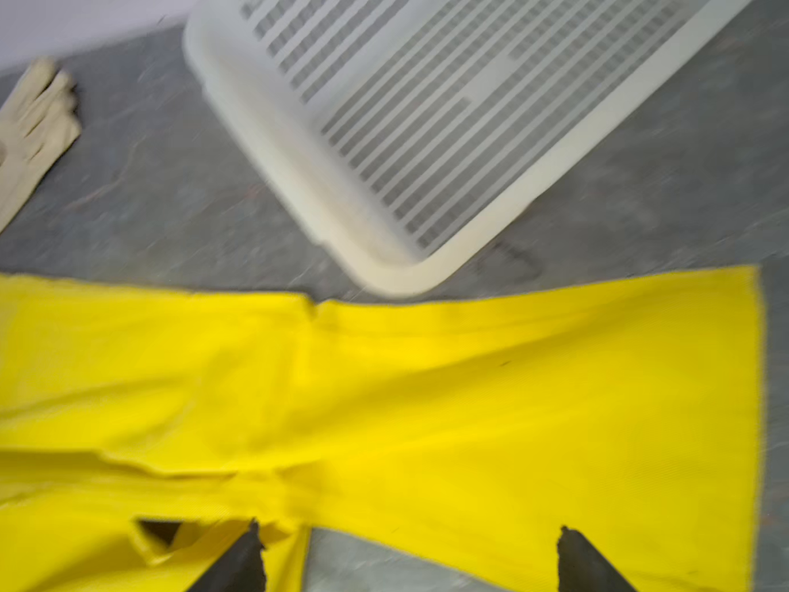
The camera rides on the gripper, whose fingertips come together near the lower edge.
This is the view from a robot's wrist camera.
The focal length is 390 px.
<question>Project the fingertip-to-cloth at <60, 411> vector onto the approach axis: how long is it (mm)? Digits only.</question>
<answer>217</answer>
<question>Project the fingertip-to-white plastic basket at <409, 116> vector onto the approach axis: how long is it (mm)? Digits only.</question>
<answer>306</answer>
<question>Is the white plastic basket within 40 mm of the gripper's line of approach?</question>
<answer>No.</answer>
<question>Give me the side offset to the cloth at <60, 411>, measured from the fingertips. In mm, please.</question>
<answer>310 to the left</answer>
